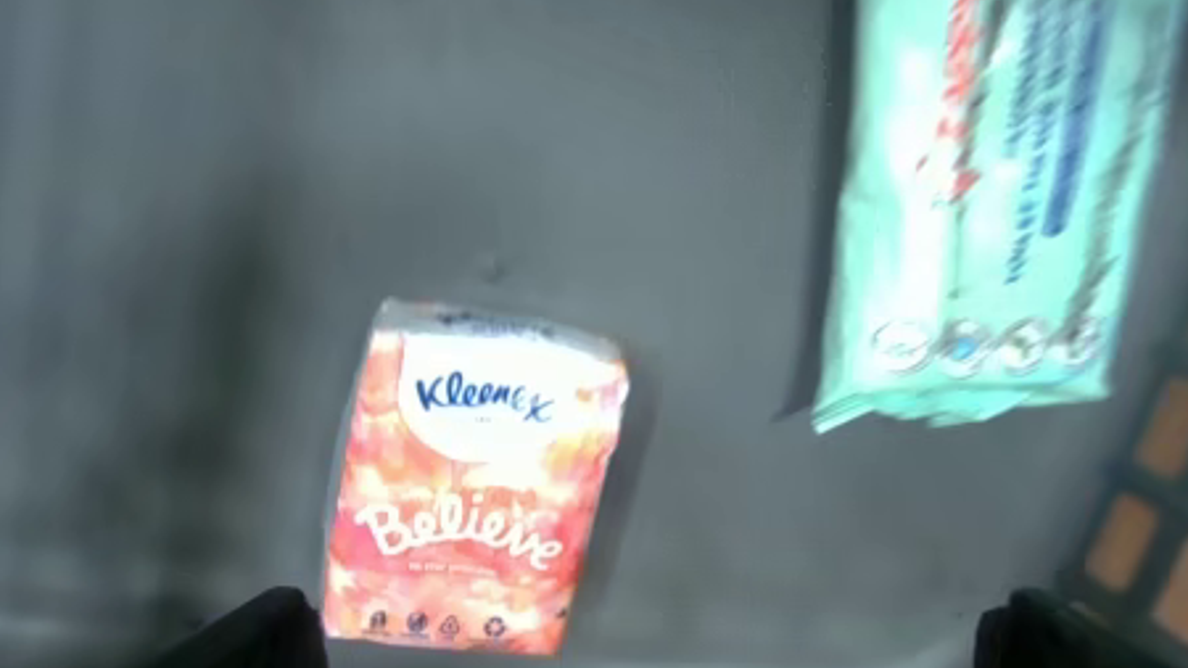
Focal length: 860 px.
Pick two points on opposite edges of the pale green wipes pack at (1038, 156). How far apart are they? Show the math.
Real size ≈ 6.7 cm
Opposite edges: (852, 138), (1151, 167)
Apparent size = √((1151 - 852)² + (167 - 138)²) = 300 px
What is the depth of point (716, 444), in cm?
22.4
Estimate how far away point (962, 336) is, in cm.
19.7
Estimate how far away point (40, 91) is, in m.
0.17
